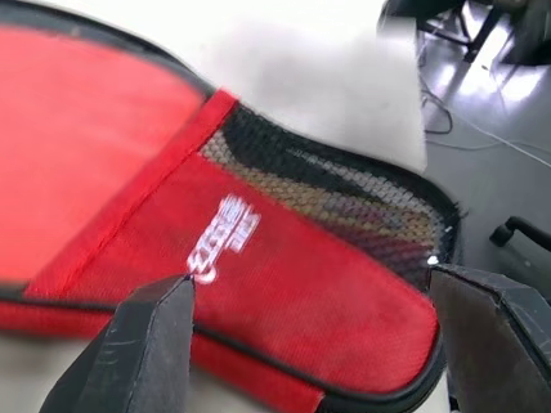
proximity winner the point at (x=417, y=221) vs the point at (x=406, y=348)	point at (x=406, y=348)
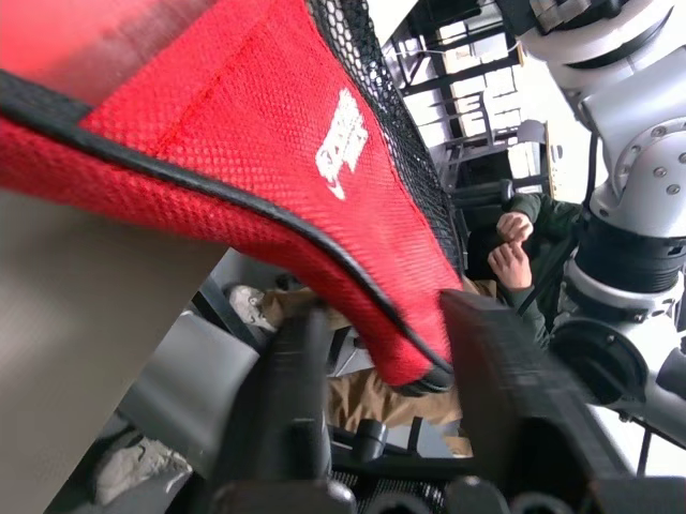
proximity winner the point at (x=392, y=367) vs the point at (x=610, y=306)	point at (x=392, y=367)
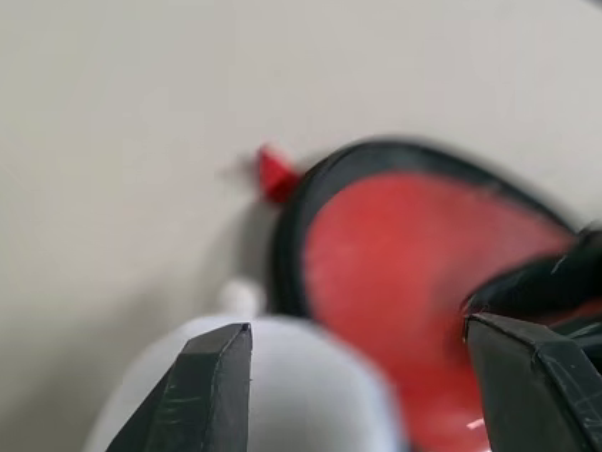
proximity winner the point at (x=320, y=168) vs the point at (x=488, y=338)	point at (x=488, y=338)
